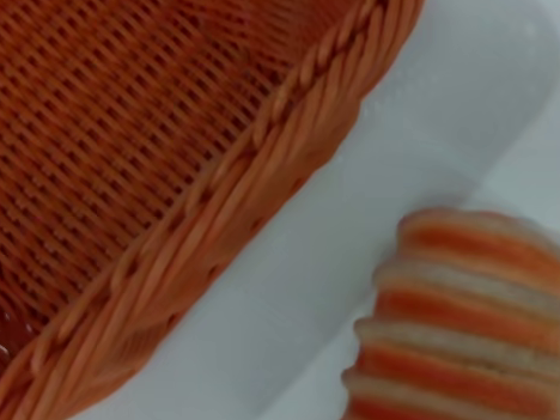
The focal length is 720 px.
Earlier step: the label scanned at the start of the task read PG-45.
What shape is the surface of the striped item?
Ridged, with rounded bumps

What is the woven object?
It is an orange-brown wicker-style basket.

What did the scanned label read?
The scanned label read PG-45.

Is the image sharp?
No, it's somewhat blurry

Which is closer: the point at (x=385, y=201), the point at (x=559, y=411)?
The point at (x=559, y=411)

Is the point at (x=103, y=111) more remote from the camera than the point at (x=393, y=305)? (Y/N)
Y

Estimate the distance from the camera to the bread @ (x=466, y=354).
Approximately 20.4 cm

Quick sanity check: the point at (x=142, y=5) more than 45 cm out from the camera? (Y/N)
N

